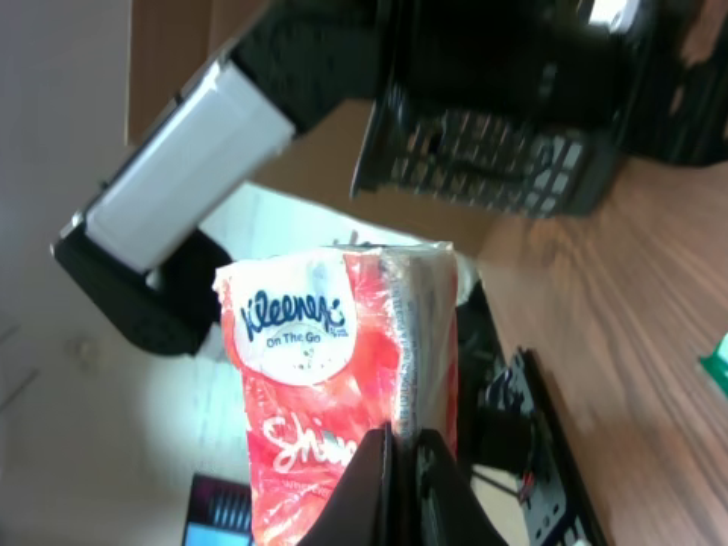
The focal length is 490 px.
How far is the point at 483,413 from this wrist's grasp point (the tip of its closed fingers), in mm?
410

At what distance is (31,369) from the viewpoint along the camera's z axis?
3.250 m

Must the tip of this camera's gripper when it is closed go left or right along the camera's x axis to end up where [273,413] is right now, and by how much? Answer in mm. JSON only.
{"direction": "left", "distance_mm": 29}

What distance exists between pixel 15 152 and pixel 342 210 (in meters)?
2.524

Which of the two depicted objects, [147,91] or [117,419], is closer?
[147,91]

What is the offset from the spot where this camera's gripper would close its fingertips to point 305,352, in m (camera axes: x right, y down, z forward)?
(-0.020, -0.017, 0.015)

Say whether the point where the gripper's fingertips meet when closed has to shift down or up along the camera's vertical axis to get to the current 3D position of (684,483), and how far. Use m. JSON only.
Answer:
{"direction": "down", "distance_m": 0.109}

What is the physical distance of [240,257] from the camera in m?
2.817

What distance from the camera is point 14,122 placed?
2643 mm

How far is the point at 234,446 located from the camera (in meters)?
3.406

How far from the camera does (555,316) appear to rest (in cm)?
57.7

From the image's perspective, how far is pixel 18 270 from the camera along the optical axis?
2981 mm

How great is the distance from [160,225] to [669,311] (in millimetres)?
388

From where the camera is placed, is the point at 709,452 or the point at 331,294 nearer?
the point at 331,294

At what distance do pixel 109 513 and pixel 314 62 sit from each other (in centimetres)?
433.0

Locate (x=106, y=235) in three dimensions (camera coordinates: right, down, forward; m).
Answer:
(-0.172, -0.025, 0.345)

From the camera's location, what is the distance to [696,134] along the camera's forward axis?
0.662 ft

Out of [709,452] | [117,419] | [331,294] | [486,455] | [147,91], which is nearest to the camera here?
[331,294]

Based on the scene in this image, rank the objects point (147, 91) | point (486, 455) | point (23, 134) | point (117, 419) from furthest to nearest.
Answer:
point (117, 419) > point (23, 134) > point (147, 91) > point (486, 455)

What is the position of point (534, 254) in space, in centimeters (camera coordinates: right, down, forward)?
(24.9, -2.7, 69.6)

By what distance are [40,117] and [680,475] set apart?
10.216ft

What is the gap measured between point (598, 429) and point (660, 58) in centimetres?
33.4

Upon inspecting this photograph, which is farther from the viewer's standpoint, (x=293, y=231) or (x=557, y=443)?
(x=293, y=231)

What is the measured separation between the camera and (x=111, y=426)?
11.170ft

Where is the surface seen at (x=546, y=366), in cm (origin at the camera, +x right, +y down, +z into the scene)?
(21.6, 11.0, 56.2)

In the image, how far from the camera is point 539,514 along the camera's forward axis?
1.468ft

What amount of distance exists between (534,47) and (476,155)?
298 millimetres
